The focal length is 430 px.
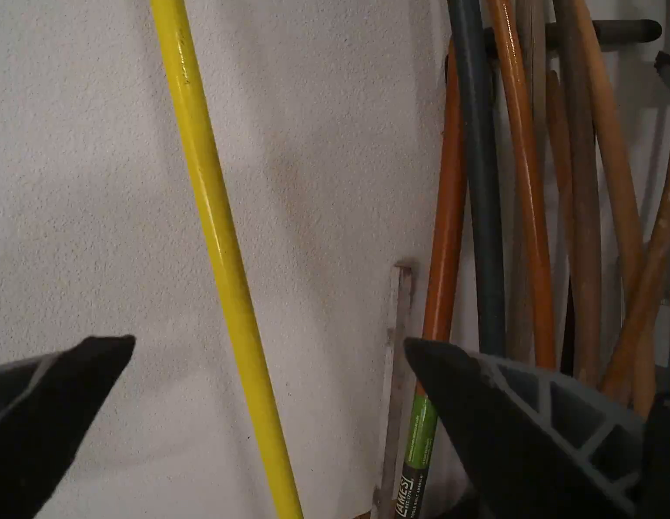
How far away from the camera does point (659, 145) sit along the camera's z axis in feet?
2.51

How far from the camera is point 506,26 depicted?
399mm

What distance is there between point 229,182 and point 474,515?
0.80 m

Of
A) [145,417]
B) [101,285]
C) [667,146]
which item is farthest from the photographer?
[667,146]

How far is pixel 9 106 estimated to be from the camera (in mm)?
294

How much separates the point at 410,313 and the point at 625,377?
259 mm

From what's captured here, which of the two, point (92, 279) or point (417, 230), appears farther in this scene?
point (417, 230)

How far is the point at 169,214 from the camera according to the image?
0.39 meters

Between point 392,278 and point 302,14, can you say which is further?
point 392,278

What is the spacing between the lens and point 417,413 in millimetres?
516

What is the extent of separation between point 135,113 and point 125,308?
19.2 centimetres

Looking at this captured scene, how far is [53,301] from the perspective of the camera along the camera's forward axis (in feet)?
1.19

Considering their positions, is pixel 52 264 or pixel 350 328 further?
pixel 350 328

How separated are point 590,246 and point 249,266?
0.40 meters

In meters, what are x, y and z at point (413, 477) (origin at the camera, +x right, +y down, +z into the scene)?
(0.100, 0.265, 0.520)

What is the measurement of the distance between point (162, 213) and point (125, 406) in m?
0.22

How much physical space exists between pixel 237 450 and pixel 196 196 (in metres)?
0.38

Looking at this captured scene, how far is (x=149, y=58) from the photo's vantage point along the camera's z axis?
33.6 cm

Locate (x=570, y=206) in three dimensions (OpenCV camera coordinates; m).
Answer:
(0.289, -0.062, 0.526)

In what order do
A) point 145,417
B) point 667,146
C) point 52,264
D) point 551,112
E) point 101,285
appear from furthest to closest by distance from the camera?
point 667,146, point 551,112, point 145,417, point 101,285, point 52,264

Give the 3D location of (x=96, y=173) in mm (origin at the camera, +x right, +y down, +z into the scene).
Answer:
(-211, -76, 346)

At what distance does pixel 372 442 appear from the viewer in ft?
2.10

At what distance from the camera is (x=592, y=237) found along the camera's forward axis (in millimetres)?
507
